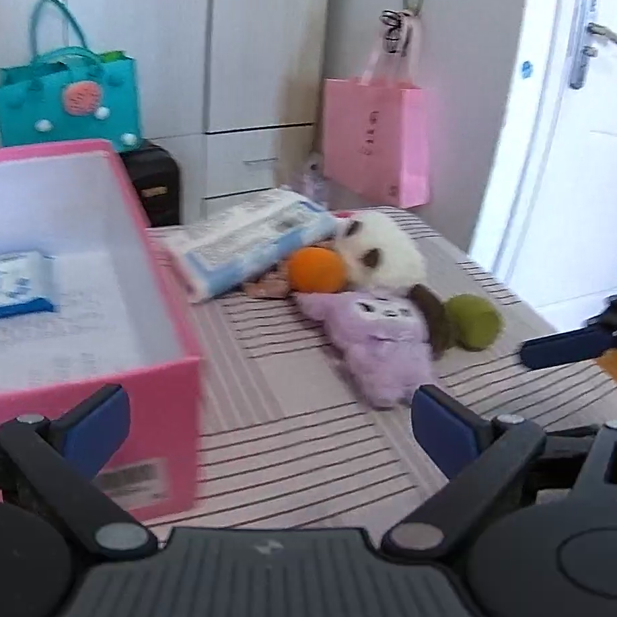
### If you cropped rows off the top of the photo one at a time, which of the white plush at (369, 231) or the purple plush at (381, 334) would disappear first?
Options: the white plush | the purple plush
the white plush

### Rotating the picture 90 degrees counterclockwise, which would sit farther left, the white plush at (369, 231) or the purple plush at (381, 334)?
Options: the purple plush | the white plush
the white plush

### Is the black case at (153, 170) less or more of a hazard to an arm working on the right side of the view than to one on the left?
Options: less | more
less

